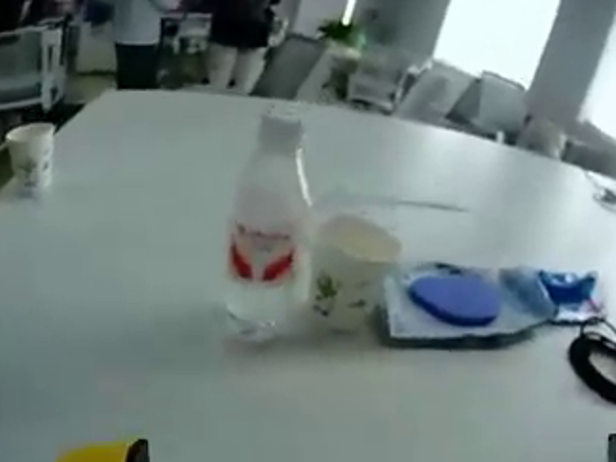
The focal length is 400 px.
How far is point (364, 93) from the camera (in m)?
3.151
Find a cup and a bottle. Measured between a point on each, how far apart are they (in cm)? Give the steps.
Cup: at (355, 254), depth ≈ 32.6 cm
Bottle: at (266, 239), depth ≈ 25.8 cm
Gap across the image ≈ 5.7 cm
Depth gap = 32.6 - 25.8 = 6.8 cm
Total distance = √(gap across the image² + depth gap²) = √(5.7² + 6.8²) = 8.9 cm
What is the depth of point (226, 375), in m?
0.278
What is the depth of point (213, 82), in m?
2.409
